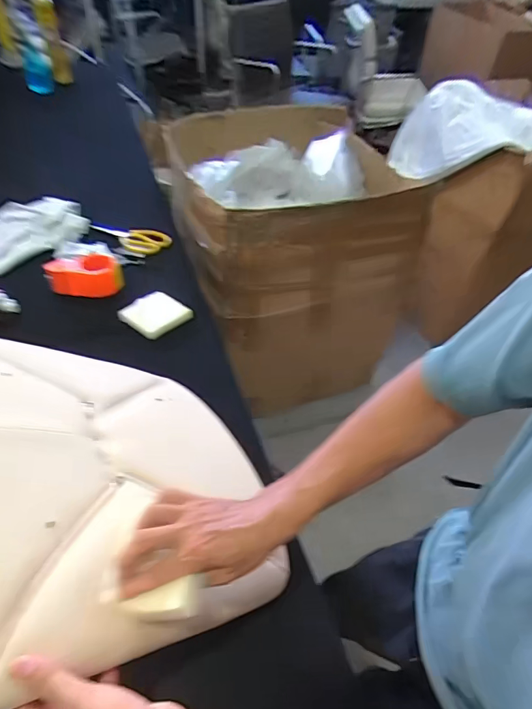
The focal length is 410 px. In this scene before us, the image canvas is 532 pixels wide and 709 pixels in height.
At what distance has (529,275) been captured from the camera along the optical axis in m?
0.337

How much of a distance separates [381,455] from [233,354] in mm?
1003

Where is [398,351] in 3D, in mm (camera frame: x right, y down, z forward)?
(541, 9, 1712)

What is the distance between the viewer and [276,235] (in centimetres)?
115.6

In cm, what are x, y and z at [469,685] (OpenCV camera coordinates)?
(19.6, 31.9, 33.8)

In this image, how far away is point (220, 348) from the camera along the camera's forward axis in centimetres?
135.4

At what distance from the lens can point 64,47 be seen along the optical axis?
1.804 meters

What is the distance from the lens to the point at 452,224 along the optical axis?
176.4cm

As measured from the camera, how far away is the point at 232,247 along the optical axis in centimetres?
115.6

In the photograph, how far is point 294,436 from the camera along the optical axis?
64.53 inches

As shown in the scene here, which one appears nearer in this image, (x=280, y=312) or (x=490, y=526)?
(x=490, y=526)

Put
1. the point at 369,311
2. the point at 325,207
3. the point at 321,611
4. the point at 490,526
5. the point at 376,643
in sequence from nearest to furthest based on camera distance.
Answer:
the point at 490,526 → the point at 376,643 → the point at 321,611 → the point at 325,207 → the point at 369,311

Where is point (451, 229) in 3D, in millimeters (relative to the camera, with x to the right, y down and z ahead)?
(748, -474, 1778)

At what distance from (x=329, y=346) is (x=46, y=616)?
128.6 centimetres

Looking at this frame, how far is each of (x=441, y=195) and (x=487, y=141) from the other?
213 mm

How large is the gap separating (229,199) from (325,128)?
0.621 metres

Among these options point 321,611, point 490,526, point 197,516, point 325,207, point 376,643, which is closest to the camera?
point 490,526

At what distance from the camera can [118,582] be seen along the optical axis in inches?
13.89

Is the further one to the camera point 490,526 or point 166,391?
point 166,391

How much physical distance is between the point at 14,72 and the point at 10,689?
2.261 metres

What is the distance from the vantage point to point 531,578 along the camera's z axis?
0.879ft

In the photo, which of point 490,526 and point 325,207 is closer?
point 490,526

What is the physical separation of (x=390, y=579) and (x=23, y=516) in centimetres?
52.7
